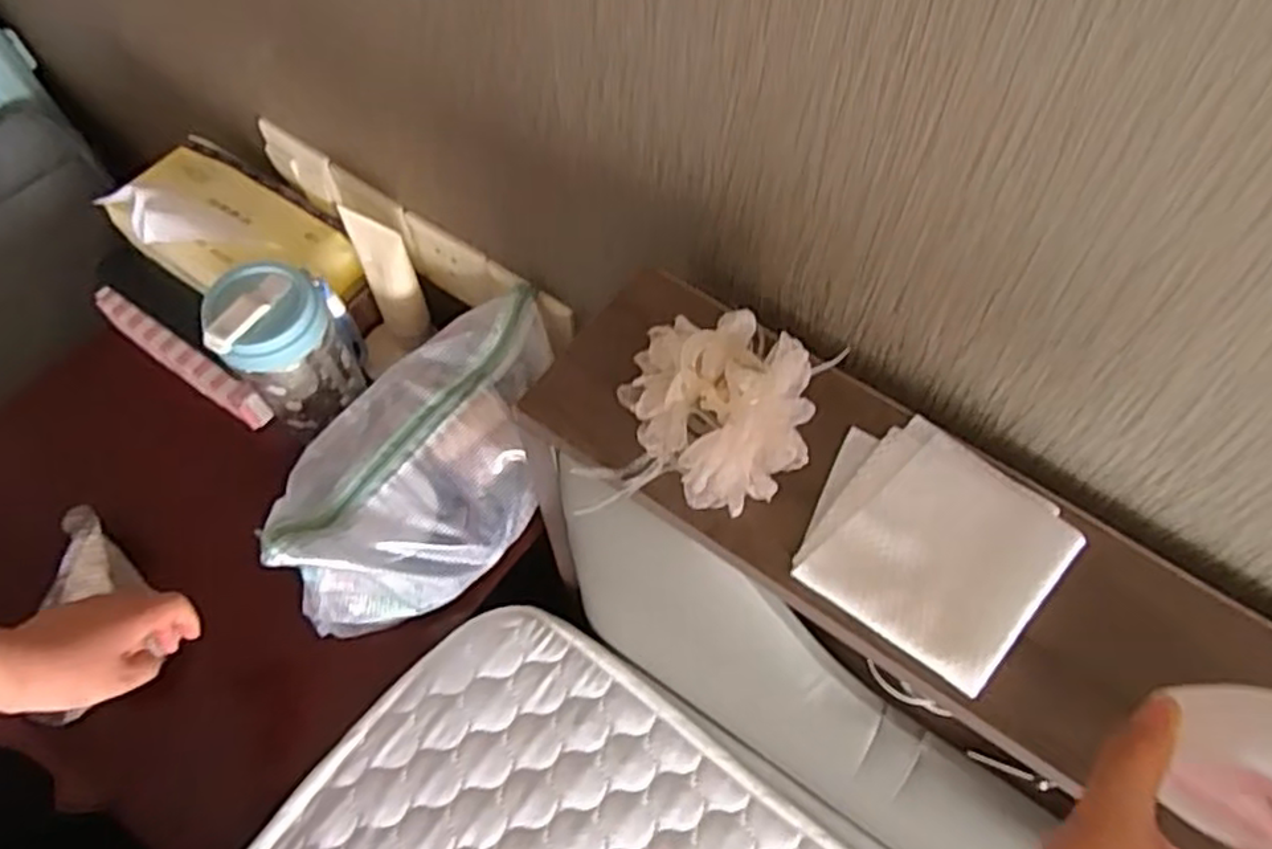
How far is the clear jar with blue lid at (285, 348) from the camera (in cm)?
66.2
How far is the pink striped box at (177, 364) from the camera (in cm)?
75.6
